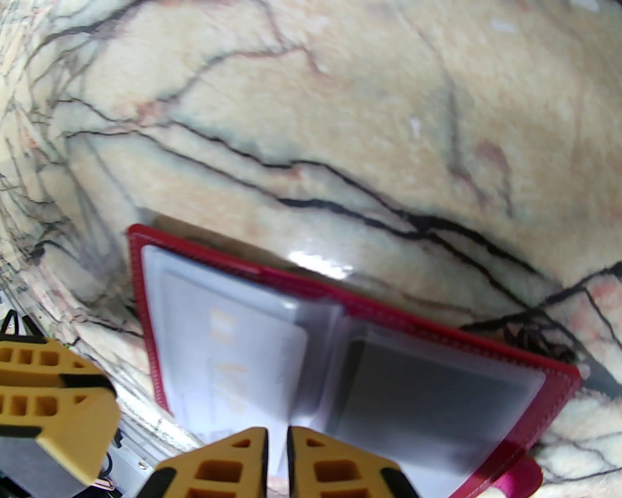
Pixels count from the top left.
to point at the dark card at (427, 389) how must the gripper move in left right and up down 0.036 m to the right / 0.019 m up.
